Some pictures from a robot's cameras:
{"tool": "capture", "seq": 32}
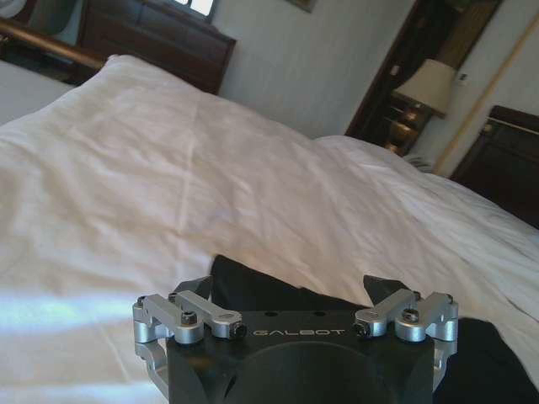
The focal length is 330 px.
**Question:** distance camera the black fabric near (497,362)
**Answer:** 48 centimetres.

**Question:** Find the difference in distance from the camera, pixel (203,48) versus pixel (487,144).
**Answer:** 65 centimetres.

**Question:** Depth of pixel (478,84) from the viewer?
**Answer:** 234 centimetres.

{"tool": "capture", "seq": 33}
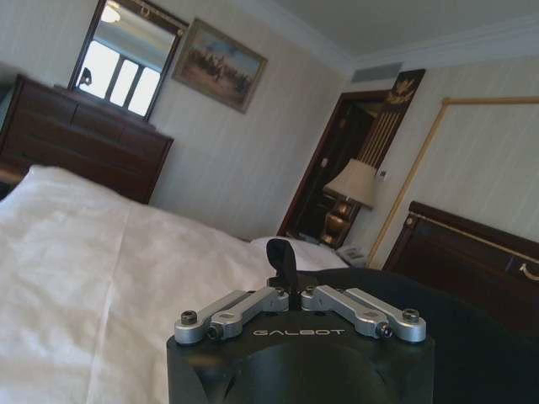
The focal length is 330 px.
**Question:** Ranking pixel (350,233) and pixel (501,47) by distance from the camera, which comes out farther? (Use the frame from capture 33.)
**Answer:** Pixel (350,233).

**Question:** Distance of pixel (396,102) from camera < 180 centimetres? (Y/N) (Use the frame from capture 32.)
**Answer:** N.

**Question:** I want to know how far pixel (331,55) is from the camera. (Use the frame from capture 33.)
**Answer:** 365 centimetres.

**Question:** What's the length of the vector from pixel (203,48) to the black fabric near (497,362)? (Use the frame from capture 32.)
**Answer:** 288 centimetres.

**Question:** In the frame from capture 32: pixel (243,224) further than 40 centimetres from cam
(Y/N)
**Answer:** Y.

